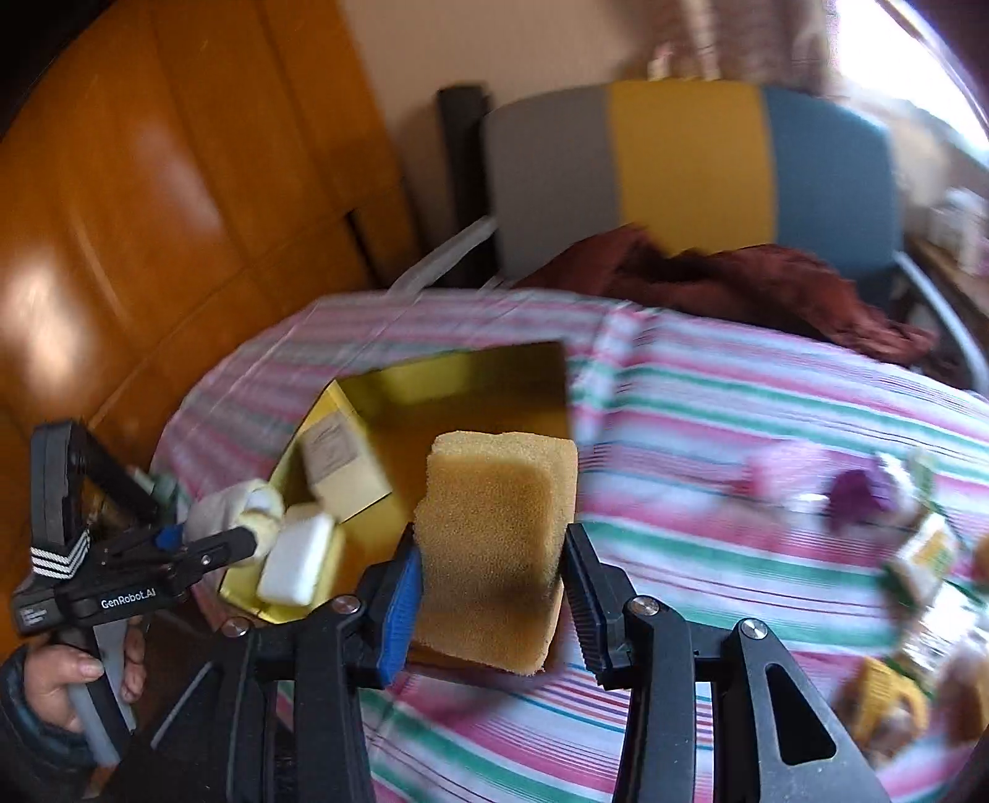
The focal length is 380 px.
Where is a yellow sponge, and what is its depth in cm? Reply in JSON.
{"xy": [496, 511], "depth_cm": 10.0}
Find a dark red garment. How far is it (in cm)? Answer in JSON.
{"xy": [781, 288], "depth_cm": 39.0}
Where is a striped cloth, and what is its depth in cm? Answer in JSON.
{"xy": [674, 397], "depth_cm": 32.4}
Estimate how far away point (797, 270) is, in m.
0.379
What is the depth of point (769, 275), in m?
0.401
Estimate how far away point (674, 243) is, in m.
0.753
